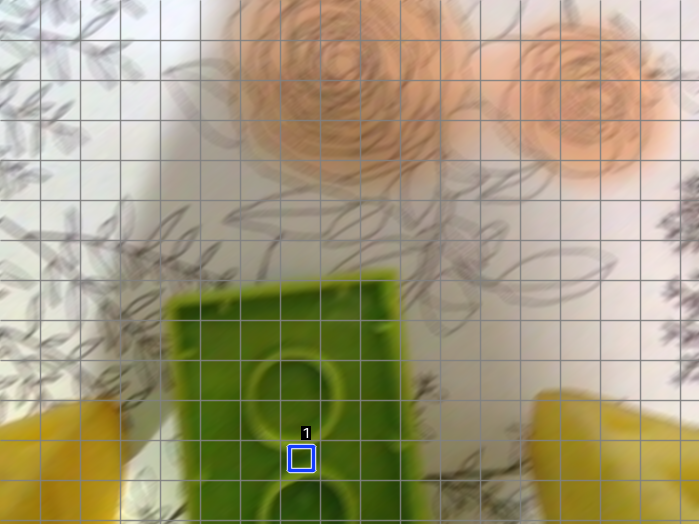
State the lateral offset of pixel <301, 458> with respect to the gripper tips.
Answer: 0.4 cm to the left
